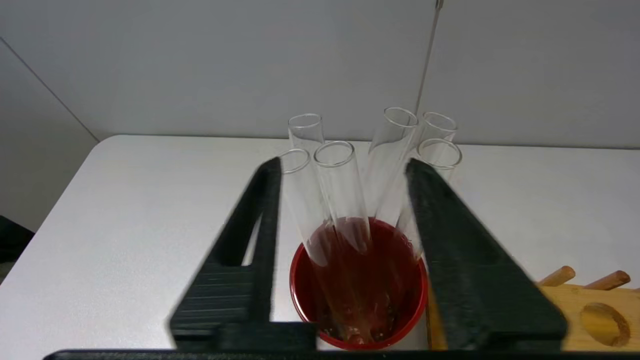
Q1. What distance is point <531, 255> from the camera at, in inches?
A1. Maybe 11.1 in.

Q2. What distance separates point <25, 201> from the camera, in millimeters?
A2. Around 638 mm.

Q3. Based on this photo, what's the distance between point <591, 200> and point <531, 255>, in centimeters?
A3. I get 9.2 cm.

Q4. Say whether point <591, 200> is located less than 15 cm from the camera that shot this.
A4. nope

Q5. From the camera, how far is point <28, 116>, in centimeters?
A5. It's 41.6 cm away.

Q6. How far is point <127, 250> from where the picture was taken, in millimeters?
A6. 318 mm.

